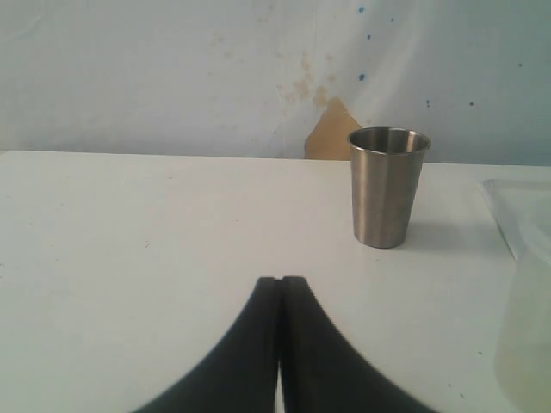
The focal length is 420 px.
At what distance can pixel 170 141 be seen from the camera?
765 millimetres

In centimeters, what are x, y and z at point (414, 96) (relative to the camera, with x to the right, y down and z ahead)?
(23.0, -14.9, 69.8)

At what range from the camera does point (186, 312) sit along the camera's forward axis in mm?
385

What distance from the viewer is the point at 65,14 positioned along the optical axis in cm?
68.1

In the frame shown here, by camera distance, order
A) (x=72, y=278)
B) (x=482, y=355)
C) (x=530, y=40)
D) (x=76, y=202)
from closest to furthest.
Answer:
1. (x=482, y=355)
2. (x=72, y=278)
3. (x=76, y=202)
4. (x=530, y=40)

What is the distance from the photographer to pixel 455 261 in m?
0.456

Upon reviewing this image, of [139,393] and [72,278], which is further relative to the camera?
[72,278]

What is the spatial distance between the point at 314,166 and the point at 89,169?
1.184 feet

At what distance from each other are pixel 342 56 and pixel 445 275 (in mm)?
393

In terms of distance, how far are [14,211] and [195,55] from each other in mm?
352

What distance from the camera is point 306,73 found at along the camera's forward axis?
27.39 inches

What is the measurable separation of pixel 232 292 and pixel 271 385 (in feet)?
1.147

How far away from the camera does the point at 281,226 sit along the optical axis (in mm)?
522

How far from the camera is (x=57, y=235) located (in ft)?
1.647

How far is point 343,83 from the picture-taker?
0.698 m

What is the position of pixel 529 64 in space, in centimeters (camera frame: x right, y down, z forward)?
(39.3, -19.0, 65.8)

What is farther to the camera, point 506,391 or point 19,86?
point 19,86

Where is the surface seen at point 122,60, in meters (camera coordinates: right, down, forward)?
(-0.251, -0.211, 0.708)

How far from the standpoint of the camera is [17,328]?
14.53 inches

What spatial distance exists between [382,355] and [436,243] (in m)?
0.191

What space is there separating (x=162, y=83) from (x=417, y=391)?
0.598 meters

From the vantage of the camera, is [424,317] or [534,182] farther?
[534,182]

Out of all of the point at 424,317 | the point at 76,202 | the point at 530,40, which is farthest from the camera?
the point at 530,40
